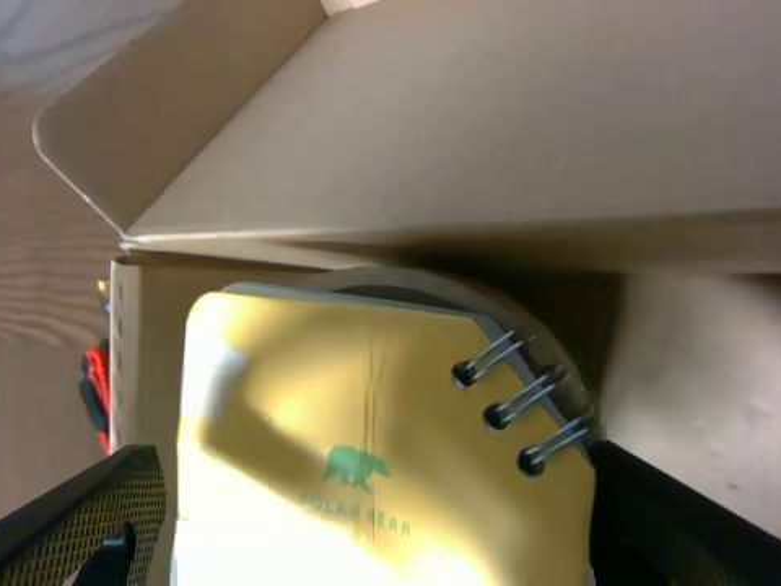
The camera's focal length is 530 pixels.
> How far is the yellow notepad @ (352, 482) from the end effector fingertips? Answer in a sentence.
The distance from the fingertips to the yellow notepad is 4 mm.
